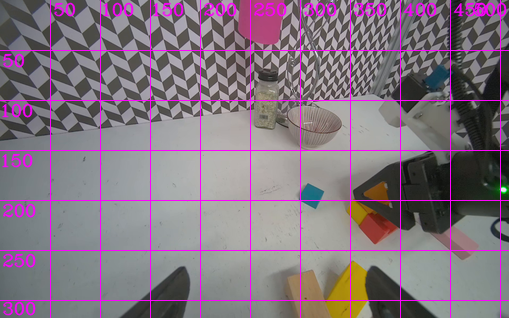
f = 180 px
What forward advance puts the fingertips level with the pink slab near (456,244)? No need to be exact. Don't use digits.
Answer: twelve centimetres
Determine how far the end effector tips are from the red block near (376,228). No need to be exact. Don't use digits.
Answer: twenty centimetres
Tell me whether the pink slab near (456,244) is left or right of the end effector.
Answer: right
